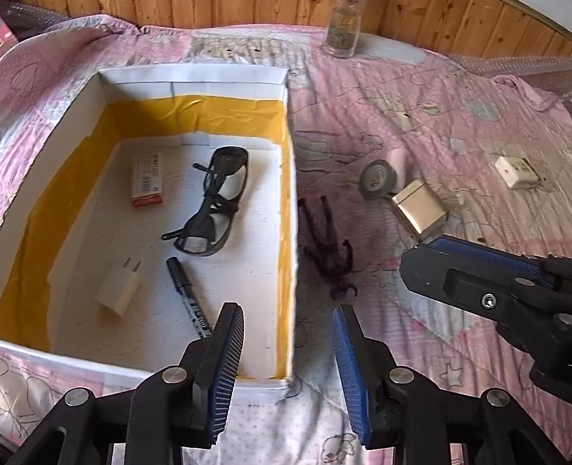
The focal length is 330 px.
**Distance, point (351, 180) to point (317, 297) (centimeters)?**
Looks like 16.5 cm.

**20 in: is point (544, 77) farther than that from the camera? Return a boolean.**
true

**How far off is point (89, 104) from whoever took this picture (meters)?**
Depth: 0.301 m.

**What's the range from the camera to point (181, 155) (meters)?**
Its depth is about 0.395 m.

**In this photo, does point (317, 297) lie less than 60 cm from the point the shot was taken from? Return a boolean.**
true

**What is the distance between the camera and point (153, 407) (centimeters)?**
About 6.4 cm.

